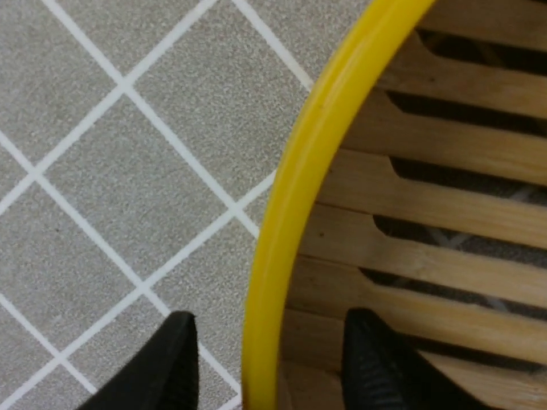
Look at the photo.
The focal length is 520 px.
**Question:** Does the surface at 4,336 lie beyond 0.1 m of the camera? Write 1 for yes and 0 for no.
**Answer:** 1

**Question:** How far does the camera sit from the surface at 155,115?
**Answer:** 15.1 cm

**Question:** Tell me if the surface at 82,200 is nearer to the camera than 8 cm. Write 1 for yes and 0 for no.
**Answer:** 0

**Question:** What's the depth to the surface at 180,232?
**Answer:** 16.0 cm

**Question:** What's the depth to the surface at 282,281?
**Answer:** 10.0 cm

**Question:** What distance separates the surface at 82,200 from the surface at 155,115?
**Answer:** 3.6 cm

